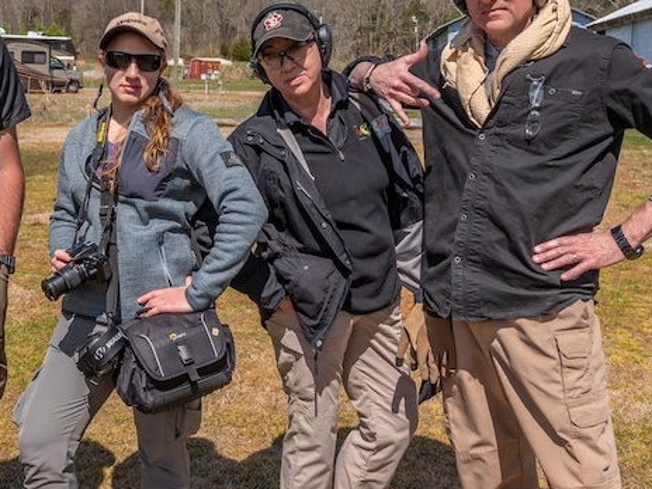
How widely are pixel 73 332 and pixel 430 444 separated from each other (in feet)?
8.61

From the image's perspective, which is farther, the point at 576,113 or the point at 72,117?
the point at 72,117

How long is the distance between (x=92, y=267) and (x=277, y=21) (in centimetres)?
110

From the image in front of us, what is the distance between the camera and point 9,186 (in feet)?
9.43

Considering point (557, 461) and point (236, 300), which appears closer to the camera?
point (557, 461)

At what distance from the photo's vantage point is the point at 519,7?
260 cm

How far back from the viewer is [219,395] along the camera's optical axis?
5283mm

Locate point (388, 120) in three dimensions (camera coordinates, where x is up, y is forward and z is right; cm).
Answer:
(48, 318, 23)

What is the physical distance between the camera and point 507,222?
2.64 m

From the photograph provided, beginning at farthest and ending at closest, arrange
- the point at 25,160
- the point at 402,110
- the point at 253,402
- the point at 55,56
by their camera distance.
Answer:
the point at 55,56 > the point at 25,160 > the point at 253,402 > the point at 402,110

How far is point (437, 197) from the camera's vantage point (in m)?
2.85

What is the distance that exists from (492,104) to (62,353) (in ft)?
5.37

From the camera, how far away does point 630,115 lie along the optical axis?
257 centimetres

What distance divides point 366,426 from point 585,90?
4.95ft

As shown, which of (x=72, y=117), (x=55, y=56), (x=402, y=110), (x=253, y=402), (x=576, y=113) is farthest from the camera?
(x=55, y=56)

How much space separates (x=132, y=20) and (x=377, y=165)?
106cm

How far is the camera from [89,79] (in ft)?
146

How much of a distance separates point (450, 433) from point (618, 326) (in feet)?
13.8

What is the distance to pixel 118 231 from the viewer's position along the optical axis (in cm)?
272

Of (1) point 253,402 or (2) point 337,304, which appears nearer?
(2) point 337,304

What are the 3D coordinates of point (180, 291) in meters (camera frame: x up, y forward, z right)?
(-0.16, 2.70, -0.49)

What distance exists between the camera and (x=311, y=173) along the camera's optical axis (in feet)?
10.0

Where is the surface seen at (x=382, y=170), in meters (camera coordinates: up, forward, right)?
(0.28, 3.14, 0.21)
